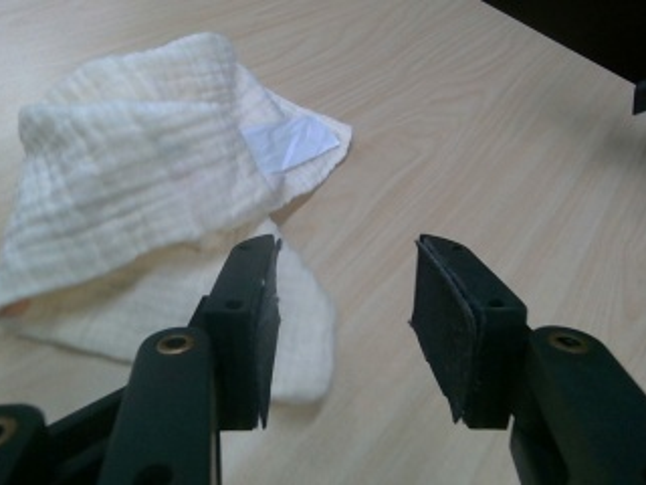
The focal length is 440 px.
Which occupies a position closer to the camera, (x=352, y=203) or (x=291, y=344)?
(x=291, y=344)

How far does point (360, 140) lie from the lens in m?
0.301

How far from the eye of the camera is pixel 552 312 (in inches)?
9.77

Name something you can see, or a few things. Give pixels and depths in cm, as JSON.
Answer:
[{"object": "white label", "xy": [287, 144], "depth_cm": 26.0}]

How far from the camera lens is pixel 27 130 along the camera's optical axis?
17.3 cm

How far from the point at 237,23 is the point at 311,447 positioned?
327mm

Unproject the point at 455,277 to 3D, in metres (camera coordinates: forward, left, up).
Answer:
(0.085, -0.025, -0.007)

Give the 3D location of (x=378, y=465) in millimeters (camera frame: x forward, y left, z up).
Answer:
(176, -22, -89)

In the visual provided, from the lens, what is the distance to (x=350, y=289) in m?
0.224

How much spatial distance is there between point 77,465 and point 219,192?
0.142 meters

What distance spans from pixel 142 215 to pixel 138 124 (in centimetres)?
3.7

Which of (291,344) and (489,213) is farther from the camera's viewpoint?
(489,213)

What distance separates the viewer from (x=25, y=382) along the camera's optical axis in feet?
0.530

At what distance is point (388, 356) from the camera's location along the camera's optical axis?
206 millimetres

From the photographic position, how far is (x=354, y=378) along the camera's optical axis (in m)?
0.195

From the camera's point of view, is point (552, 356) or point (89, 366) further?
point (89, 366)

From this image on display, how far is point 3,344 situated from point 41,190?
0.063m

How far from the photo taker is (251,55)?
0.334 meters
